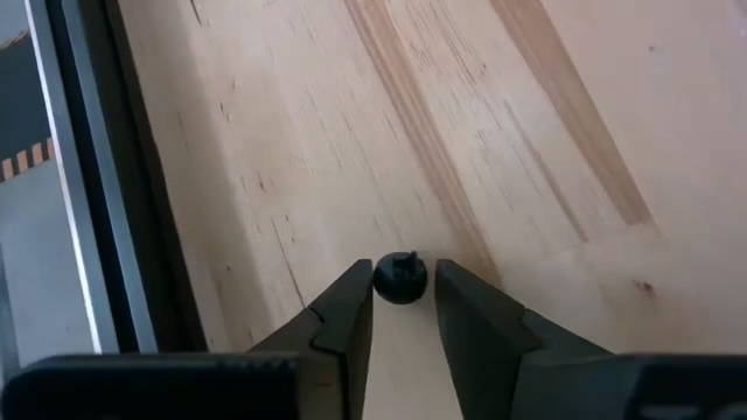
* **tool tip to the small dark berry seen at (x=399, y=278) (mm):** 9
